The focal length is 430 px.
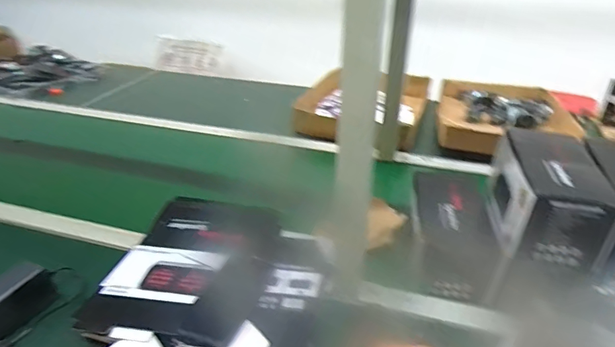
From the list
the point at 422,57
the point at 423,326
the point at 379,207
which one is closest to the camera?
the point at 423,326

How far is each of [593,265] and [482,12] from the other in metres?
1.41

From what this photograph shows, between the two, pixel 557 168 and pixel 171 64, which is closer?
pixel 557 168

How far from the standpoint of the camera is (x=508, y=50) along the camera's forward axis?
176.4 cm

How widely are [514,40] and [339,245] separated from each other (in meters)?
1.56

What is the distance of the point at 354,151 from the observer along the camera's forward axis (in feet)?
1.72

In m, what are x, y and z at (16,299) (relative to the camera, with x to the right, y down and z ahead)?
(-0.396, 0.171, 0.585)

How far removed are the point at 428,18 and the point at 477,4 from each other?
0.675 ft

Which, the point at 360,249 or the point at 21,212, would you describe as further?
the point at 21,212

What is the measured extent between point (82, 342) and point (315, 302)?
30.4 cm

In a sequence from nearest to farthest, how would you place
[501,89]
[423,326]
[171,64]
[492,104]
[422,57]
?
[423,326]
[492,104]
[501,89]
[422,57]
[171,64]

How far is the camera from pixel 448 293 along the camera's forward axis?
2.062 ft

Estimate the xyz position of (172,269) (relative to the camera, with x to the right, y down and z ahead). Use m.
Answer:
(-0.198, 0.142, 0.633)

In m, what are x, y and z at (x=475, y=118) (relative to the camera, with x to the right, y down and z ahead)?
(0.473, -0.154, 1.214)

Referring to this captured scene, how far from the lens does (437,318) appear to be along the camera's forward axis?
1.926ft

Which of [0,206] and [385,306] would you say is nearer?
[385,306]

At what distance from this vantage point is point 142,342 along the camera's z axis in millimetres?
522

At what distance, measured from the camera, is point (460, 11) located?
1668 millimetres

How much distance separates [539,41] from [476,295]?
1.52 m

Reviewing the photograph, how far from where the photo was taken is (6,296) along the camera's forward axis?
22.61 inches

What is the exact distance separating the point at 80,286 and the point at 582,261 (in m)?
0.70

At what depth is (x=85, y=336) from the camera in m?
0.55

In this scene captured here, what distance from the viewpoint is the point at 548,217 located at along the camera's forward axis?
53.3 centimetres
